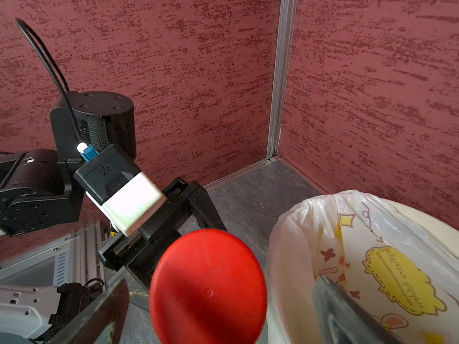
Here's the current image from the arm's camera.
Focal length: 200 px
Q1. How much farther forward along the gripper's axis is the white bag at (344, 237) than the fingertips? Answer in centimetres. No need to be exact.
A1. 17cm.

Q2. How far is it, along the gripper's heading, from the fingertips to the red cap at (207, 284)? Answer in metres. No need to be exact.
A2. 0.01m.

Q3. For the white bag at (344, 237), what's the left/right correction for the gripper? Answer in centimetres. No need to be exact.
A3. 19cm right.

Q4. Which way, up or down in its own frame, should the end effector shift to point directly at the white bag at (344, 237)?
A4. Down.

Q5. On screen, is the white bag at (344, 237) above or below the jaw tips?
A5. Above.

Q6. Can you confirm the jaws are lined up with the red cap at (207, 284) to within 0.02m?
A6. Yes.

